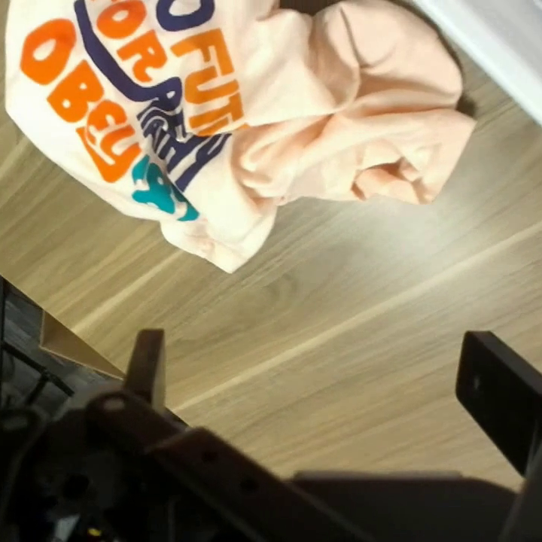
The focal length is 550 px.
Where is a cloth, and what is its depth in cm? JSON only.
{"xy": [226, 108], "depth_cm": 36.5}
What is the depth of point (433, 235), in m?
0.457
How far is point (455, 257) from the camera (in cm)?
46.3
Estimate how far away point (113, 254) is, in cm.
56.4
